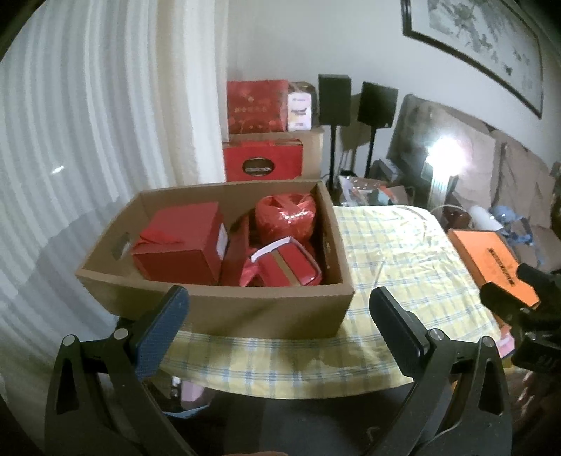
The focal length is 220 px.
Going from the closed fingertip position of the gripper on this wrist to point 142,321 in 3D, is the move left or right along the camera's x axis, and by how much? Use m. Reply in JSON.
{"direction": "left", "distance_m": 0.056}

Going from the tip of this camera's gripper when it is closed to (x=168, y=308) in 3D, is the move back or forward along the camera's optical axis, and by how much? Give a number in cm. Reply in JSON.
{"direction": "back", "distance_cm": 4.9}

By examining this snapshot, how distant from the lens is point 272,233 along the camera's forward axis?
32.9cm

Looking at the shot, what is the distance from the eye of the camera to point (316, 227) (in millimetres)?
381

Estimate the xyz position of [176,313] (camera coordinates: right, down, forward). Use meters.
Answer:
(-0.048, 0.041, 0.087)

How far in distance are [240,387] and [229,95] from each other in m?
0.824

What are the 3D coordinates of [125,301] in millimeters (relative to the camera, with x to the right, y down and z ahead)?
(-213, 105, 231)

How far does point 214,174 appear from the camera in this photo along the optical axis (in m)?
0.608

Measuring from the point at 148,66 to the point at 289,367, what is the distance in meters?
0.562

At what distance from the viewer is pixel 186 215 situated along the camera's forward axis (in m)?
0.325

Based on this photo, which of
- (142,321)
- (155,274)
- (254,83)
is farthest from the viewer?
(254,83)

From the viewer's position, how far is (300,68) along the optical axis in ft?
2.885

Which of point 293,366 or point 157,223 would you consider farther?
point 157,223

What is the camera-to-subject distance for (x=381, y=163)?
1120mm

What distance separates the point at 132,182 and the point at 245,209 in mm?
270

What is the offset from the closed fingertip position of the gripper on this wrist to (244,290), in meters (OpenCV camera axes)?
(-0.033, 0.028, 0.072)

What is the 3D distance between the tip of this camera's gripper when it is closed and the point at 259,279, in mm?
125

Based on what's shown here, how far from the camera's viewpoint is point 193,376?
0.215 m

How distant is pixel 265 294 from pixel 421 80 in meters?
1.381

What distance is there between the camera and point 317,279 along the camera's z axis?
234 millimetres

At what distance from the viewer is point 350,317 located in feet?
0.938

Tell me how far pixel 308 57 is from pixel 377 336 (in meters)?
1.167

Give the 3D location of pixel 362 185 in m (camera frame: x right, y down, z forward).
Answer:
(0.365, -0.175, 0.886)

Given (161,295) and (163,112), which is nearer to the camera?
(161,295)

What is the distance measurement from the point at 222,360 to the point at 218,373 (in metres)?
0.021

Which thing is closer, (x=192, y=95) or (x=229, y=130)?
(x=192, y=95)

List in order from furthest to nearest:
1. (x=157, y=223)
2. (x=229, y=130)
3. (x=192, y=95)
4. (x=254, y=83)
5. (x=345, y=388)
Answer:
(x=229, y=130)
(x=254, y=83)
(x=192, y=95)
(x=157, y=223)
(x=345, y=388)
